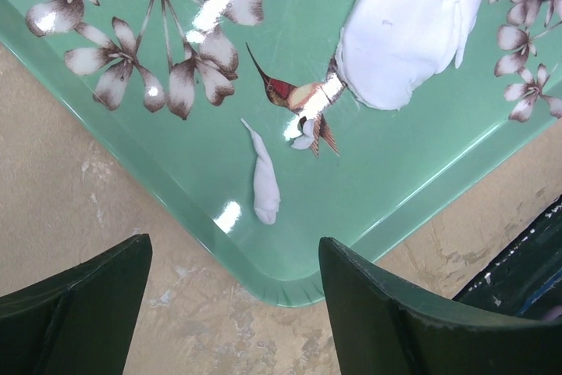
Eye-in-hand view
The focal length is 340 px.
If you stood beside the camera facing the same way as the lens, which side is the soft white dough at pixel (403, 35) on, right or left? Right.
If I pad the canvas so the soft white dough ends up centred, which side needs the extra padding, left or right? Right.
